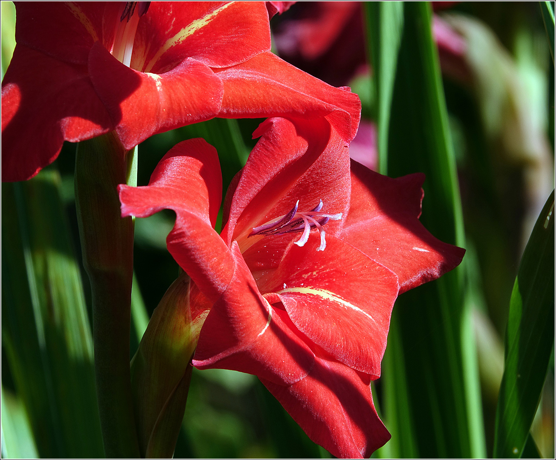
Is the flower center @ (299, 224) more than 30 millimetres wide, edge to edge? Reply YES or NO.
Answer:
NO
please estimate depth for the red petal @ (192, 210)
Answer:
Roughly 181 millimetres.
What is the distance between the camera and the thick green stalk?
Answer:
Roughly 201 millimetres.
Determine whether the green bud sheath @ (164, 372) is wider than 30 millimetres. Reply YES or NO.
Answer:
NO
